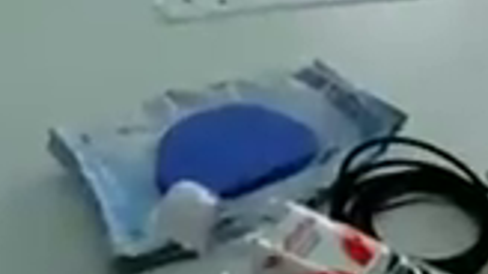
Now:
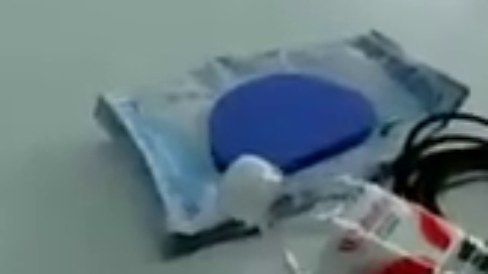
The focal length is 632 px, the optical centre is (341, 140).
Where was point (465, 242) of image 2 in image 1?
[390, 258]
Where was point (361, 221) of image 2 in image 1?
[284, 241]
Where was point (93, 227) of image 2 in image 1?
[48, 252]
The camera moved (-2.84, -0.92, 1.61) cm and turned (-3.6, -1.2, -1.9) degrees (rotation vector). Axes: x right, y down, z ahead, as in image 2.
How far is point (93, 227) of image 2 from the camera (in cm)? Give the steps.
Match in image 1: (48, 252)
Lens distortion: too large to triangulate
Depth ≈ 31.4 cm
